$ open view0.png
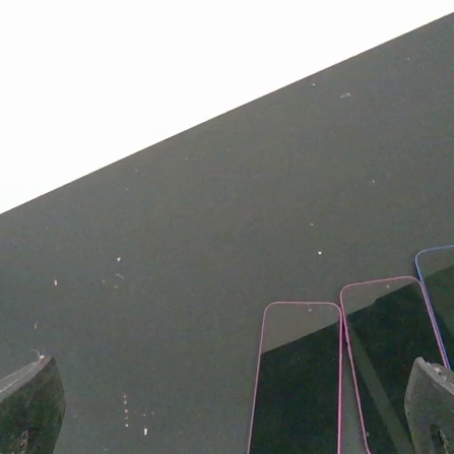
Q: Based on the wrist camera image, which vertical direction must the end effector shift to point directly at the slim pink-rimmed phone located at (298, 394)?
down

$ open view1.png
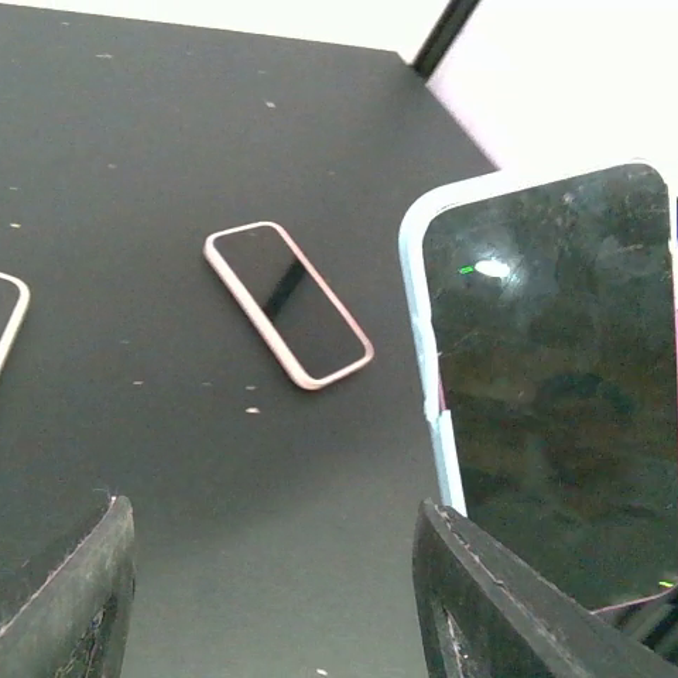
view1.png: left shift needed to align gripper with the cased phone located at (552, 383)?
No

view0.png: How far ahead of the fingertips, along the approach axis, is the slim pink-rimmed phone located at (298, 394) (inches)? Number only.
6.9

